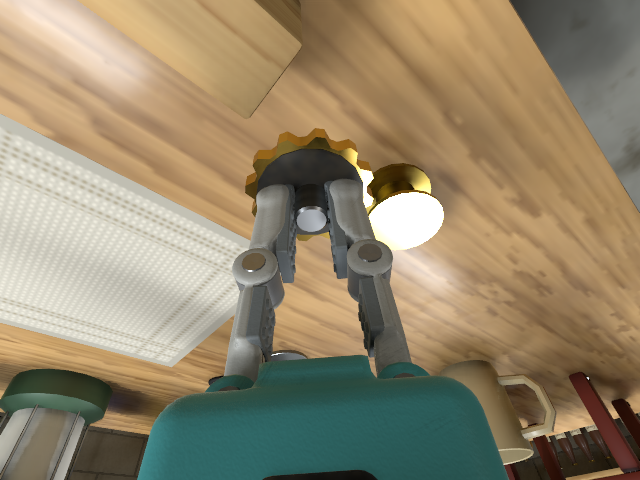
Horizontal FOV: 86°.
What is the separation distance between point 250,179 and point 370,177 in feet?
0.143

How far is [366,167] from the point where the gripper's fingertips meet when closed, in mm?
27

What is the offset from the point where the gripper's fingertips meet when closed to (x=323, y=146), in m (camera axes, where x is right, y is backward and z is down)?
(0.004, 0.007, -0.024)

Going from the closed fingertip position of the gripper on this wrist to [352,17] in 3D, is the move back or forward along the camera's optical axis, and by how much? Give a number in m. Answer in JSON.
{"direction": "forward", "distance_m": 0.057}

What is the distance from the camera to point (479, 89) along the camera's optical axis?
20.7 centimetres

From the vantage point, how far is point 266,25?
0.385 ft

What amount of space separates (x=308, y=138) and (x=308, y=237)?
44 millimetres

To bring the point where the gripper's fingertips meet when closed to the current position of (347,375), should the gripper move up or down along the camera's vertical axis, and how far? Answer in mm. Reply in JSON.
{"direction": "down", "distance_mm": 32}

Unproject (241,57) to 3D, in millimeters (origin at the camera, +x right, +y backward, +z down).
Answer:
(-29, -124, -66)

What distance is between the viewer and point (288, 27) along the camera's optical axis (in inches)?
4.76

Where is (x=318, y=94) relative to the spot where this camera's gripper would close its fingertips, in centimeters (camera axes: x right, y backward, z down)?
(0.2, -8.5, -8.0)

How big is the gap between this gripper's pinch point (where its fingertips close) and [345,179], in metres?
0.018

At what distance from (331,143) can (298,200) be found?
22 millimetres

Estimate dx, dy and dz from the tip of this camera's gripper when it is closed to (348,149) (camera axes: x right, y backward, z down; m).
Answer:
(0.013, 0.005, -0.023)

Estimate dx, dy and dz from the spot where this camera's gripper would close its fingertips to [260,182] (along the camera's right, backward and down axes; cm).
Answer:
(-1.8, -0.2, -1.3)

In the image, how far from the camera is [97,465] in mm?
1934

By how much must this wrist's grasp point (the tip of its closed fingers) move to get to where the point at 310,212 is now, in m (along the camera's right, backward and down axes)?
(0.000, 0.005, -0.002)

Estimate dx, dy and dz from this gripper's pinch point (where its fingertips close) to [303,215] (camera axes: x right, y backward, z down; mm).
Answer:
(-3, 4, -1)

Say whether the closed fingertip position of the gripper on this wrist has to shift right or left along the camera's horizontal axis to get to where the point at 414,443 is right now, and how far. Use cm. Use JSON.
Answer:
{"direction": "right", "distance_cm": 1.7}

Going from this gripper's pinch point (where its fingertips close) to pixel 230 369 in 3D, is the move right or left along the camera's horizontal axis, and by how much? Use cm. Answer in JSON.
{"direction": "left", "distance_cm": 1.8}
